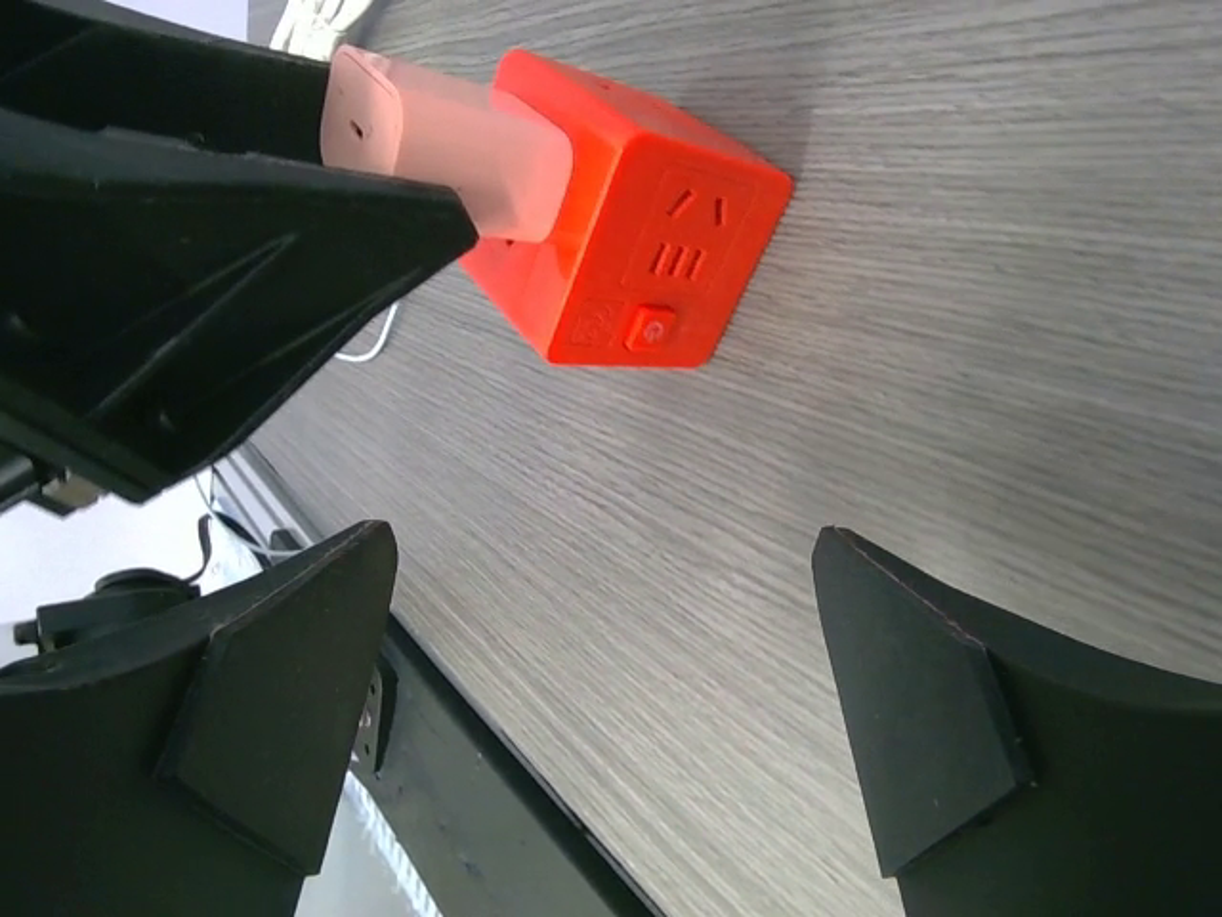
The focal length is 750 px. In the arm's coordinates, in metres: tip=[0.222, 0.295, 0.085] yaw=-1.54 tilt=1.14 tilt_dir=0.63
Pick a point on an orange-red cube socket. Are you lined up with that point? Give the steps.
Orange-red cube socket: at (673, 209)
Spot straight below the gripper: (816, 524)
Error right in the image ≈ -0.009 m
Error up in the image ≈ 0.075 m
Image right, in the arm's axes = (cos(yaw), sin(yaw)) = (cos(-1.54), sin(-1.54)) = (0.031, -1.000)
Image up, in the arm's axes = (-sin(yaw), cos(yaw)) = (1.000, 0.031)
Move = error right * image right + error up * image up = -0.009 * (0.031, -1.000) + 0.075 * (1.000, 0.031) = (0.075, 0.011) m
Target = tip + move = (0.222, 0.295) + (0.075, 0.011) = (0.297, 0.306) m
Length of the move = sqrt(0.075^2 + 0.011^2) = 0.076 m
Lined up (within 0.02 m)? 0.076 >= 0.02, so no
